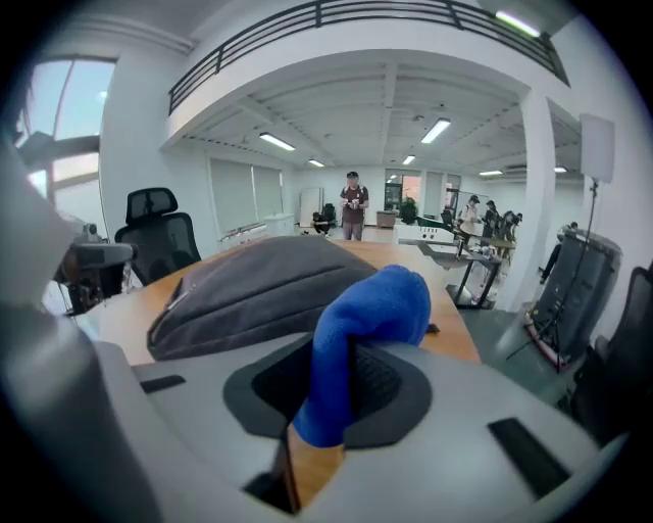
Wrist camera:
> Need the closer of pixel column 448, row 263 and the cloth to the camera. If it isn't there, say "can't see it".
cloth
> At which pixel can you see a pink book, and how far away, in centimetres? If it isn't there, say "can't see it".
can't see it
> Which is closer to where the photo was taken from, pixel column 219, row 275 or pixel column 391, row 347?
pixel column 391, row 347
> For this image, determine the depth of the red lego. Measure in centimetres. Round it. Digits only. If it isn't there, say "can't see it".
can't see it
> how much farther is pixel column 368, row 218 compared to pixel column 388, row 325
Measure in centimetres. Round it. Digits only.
595
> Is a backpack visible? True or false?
True.
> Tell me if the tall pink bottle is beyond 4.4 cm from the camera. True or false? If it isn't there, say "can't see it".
can't see it
